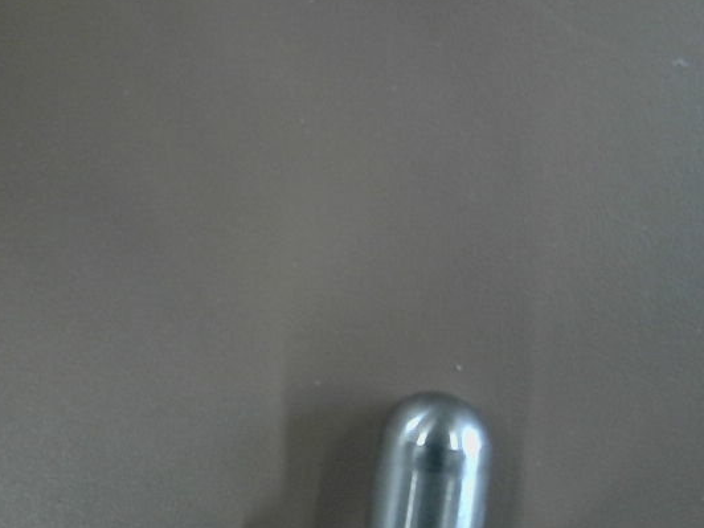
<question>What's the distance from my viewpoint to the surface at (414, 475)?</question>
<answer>0.135 m from the camera.</answer>
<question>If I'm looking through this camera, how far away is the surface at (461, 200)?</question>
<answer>0.141 m.</answer>
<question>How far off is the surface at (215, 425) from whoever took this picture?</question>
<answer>It's roughly 0.147 m from the lens.</answer>
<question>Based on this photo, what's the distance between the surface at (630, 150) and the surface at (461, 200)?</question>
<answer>It's about 0.039 m.</answer>
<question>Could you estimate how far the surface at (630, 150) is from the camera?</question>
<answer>Its depth is about 0.139 m.</answer>
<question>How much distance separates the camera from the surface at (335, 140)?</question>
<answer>Its depth is about 0.141 m.</answer>
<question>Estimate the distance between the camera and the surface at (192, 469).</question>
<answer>I'd say 0.148 m.</answer>
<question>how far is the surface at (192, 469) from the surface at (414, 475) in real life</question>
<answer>roughly 0.053 m</answer>
